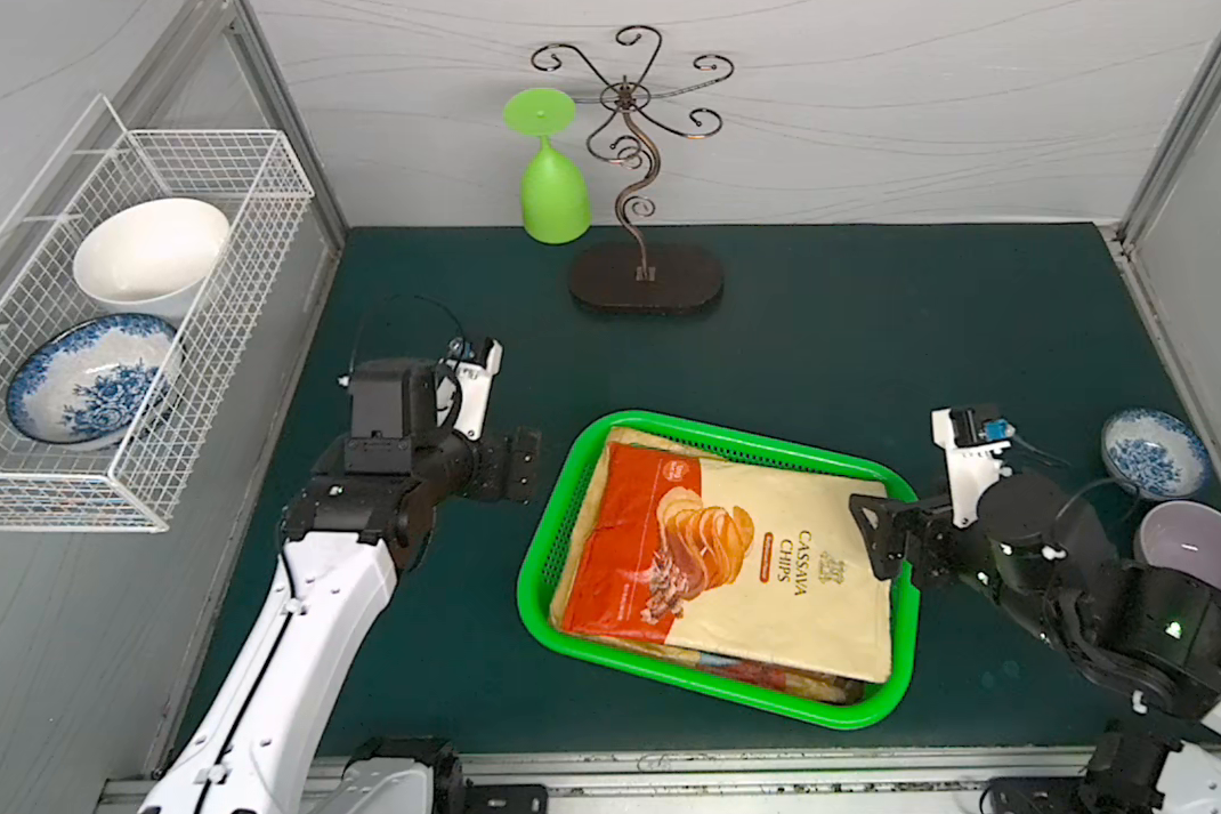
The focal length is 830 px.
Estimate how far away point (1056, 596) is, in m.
0.55
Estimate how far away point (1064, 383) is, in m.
1.09
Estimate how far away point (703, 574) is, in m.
0.78
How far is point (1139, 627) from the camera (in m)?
0.53
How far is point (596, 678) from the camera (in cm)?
76.2
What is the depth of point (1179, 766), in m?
0.65
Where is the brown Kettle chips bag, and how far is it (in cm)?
(797, 683), 78.8 cm
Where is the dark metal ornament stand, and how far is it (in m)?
(609, 279), 1.171 m
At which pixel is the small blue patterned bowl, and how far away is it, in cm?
(1157, 454), 99.3 cm
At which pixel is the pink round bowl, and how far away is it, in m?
(1201, 542), 0.906 m
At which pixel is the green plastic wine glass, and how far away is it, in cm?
(557, 217), 98.8 cm
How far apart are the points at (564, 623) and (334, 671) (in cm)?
29.4
